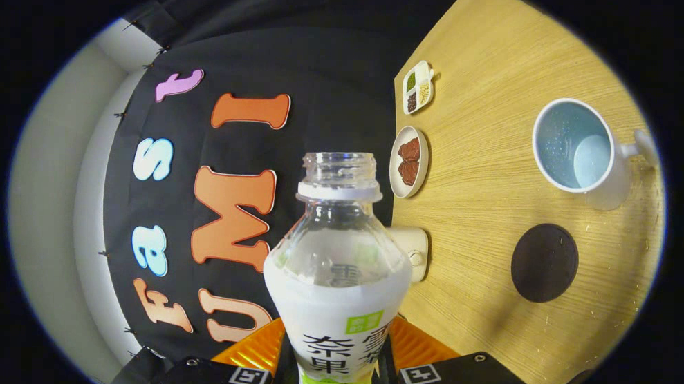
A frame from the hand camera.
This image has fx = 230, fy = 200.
Q1. Could you tell me how far apart the divided dish located at <418, 85> and the small plate located at <409, 161> really are?
A1. 10.1 inches.

Q2. Which is at less depth: the divided dish located at <418, 85> or the bottle located at <336, 285>?
A2. The bottle.

Q3. Quick sanity check: pixel <460, 253> more than 8.9 inches out from the camera?
A3. Yes.

Q4. Tell me how far into the scene pixel <245, 237> sits, measured from the camera.
A4. 25.9 inches.

